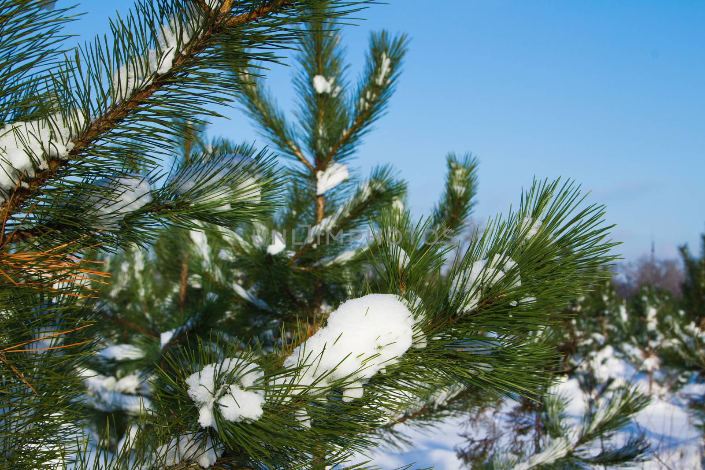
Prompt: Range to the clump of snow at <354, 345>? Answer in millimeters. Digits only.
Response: 588

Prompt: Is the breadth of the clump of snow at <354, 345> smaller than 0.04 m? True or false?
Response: false

